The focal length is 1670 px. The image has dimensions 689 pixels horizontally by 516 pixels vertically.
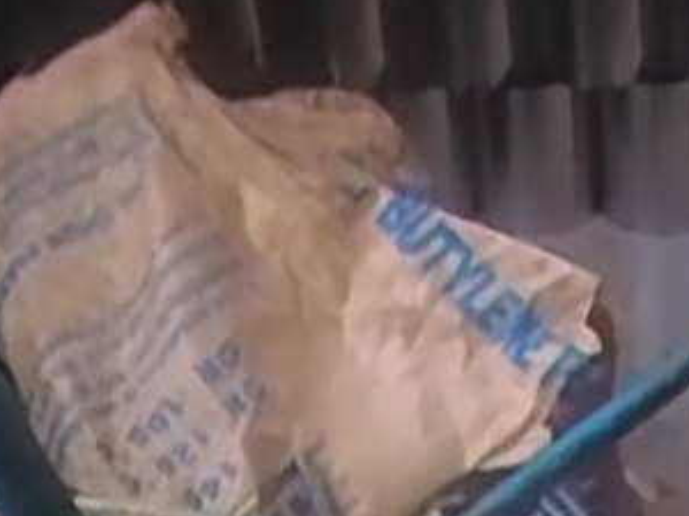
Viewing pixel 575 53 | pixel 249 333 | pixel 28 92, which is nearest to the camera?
pixel 249 333

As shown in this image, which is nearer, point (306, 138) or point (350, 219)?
point (350, 219)

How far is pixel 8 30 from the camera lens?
54.84 inches

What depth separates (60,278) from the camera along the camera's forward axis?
109.2 cm

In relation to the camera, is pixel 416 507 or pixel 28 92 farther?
pixel 28 92

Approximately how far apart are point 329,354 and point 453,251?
0.340 ft

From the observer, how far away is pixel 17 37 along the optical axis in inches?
54.96

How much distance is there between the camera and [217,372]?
103.2 centimetres

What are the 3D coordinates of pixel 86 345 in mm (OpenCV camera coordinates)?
(-164, 56, 1065)

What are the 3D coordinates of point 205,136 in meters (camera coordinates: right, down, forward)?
(-0.090, -0.079, 1.099)

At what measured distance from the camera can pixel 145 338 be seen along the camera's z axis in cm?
105.9

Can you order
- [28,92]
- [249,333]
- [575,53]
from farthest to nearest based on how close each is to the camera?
[575,53] > [28,92] > [249,333]

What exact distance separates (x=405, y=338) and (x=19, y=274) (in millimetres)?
255

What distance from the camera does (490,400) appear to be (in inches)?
41.28

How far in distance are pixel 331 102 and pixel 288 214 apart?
0.178 m

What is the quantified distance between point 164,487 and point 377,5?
2.419ft

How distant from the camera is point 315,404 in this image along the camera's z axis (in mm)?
1056

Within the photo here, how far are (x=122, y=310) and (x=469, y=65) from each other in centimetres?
63.0

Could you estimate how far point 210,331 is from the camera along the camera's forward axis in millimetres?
1039

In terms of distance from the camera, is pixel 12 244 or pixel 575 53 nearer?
pixel 12 244

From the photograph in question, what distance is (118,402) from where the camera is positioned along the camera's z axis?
1.046 m

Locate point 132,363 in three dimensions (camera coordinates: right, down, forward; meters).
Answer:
(-0.134, 0.067, 1.057)

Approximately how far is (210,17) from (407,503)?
788 mm
